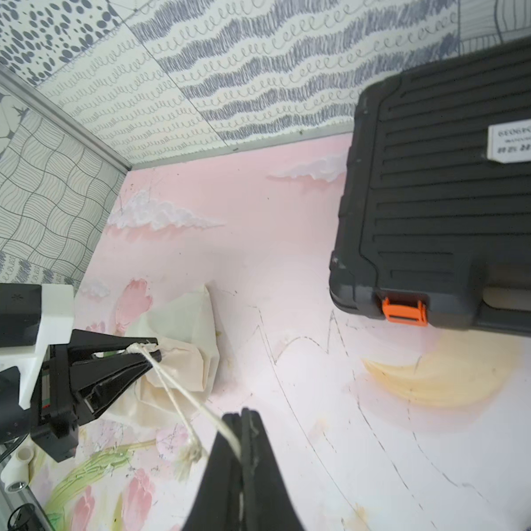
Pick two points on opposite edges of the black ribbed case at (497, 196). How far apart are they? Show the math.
Actual size ~ 26.8 cm
Endpoints: (497, 46), (497, 331)
Size in pixels = 331 - 46 = 285 px
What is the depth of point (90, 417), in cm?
27.4
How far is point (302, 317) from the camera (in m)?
0.40
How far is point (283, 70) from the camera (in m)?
0.44
